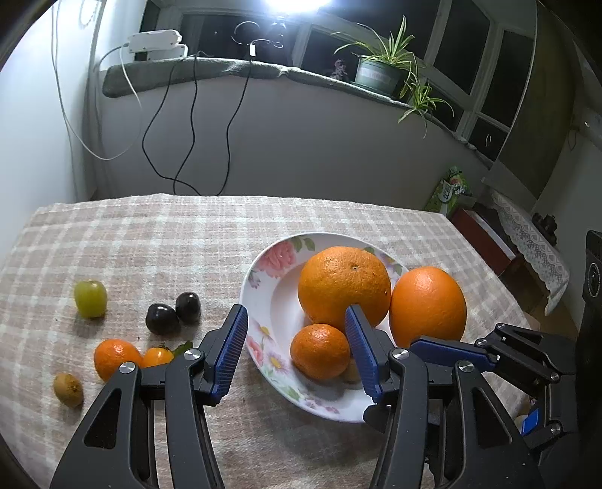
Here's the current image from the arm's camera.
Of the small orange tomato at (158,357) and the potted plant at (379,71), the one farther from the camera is the potted plant.
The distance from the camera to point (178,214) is 251 millimetres.
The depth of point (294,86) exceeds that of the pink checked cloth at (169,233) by 210 millimetres.
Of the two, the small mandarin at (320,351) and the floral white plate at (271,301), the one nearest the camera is the small mandarin.
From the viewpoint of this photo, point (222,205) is 284 millimetres away.
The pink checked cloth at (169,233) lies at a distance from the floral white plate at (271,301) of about 142 millimetres.
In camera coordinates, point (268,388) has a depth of 140 millimetres.
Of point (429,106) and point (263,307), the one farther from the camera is point (429,106).
